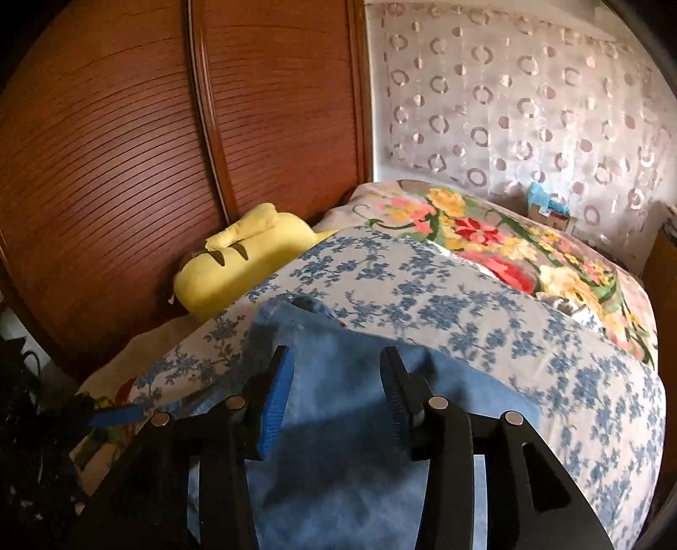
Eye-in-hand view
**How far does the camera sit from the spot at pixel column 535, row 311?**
approx. 35.4 centimetres

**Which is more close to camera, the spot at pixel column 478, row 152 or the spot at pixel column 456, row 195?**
the spot at pixel column 456, row 195

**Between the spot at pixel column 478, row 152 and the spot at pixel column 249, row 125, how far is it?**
approx. 155.4 centimetres

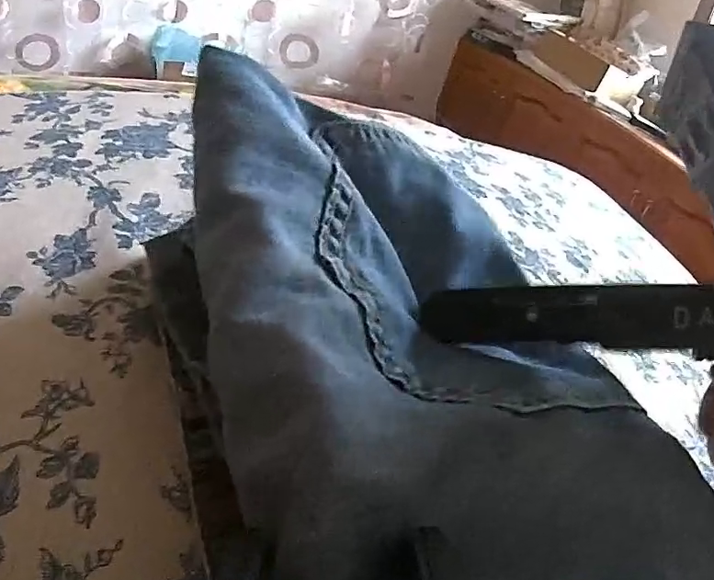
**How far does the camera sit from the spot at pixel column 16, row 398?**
approx. 15.0 centimetres

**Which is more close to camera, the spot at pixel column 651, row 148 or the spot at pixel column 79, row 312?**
the spot at pixel column 79, row 312

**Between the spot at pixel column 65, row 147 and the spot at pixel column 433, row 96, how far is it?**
approx. 210.0 centimetres

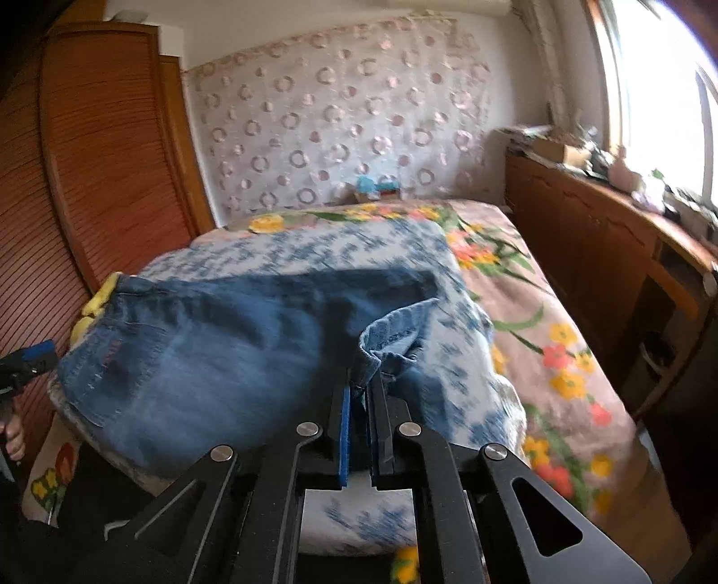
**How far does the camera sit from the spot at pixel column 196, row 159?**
approx. 179.1 centimetres

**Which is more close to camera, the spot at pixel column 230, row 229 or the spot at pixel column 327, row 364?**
the spot at pixel column 327, row 364

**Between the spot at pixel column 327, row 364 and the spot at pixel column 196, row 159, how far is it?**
approx. 235.0 centimetres

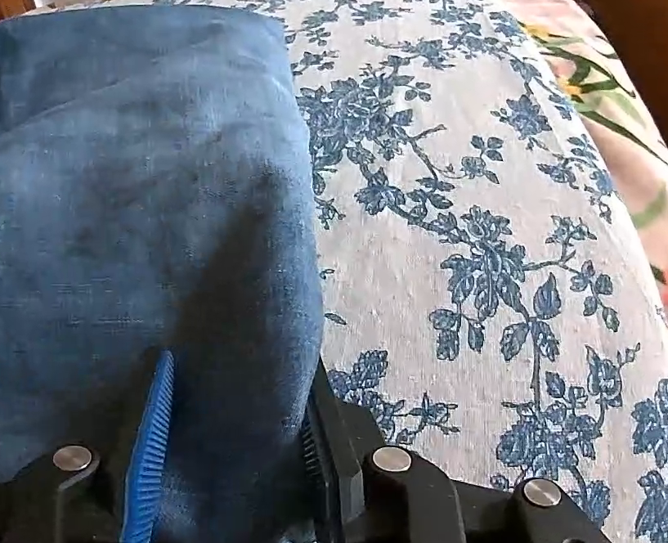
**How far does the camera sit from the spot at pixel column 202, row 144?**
approx. 14.5 centimetres

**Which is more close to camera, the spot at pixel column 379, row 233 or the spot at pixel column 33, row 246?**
the spot at pixel column 33, row 246

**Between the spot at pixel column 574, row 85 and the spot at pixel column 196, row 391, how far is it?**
approx. 93.3 centimetres

